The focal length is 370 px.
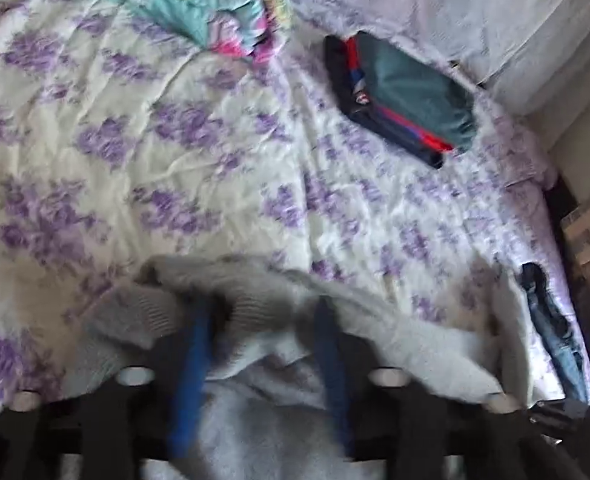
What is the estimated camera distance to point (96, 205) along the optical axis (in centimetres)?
22.1

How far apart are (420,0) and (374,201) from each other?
596mm

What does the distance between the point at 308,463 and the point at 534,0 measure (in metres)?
1.053

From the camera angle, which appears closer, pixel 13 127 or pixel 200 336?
pixel 200 336

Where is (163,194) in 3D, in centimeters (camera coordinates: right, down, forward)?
(-9.6, -3.2, 25.9)

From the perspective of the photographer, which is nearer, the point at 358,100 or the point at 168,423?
the point at 168,423

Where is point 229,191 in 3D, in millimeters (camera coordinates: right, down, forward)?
(-52, -39, 294)

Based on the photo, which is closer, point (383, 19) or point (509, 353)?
point (509, 353)

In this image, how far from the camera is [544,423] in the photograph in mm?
281

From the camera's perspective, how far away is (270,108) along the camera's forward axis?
39.1cm

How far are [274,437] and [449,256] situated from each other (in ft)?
1.285

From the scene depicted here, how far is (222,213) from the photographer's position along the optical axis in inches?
11.00

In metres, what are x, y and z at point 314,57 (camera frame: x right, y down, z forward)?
(0.040, -0.322, 0.607)

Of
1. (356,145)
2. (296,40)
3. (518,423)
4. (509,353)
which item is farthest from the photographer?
(296,40)

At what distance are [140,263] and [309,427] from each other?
14.7 cm

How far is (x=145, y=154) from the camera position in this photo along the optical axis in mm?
267

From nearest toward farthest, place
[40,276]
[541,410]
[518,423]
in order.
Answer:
[518,423] → [40,276] → [541,410]

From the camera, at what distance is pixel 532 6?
666mm

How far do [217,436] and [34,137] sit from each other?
0.228m

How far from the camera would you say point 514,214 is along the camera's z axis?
891 mm

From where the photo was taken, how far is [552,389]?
52.8cm

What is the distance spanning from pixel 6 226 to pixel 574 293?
126.4 centimetres

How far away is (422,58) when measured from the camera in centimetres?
75.6
